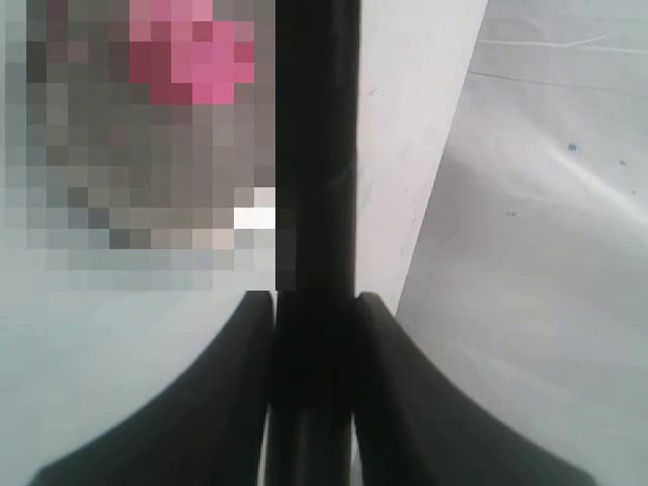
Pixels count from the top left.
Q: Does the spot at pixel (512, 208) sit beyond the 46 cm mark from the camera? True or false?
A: true
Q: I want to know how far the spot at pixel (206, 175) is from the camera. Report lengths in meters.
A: 0.392 m
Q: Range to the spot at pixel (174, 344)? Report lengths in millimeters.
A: 406 mm
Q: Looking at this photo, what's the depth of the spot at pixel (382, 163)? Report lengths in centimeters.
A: 58.8 cm
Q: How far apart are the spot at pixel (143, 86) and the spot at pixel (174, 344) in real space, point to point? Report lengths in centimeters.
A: 20.3 cm
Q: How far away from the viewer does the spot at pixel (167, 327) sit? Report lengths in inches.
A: 15.6 in
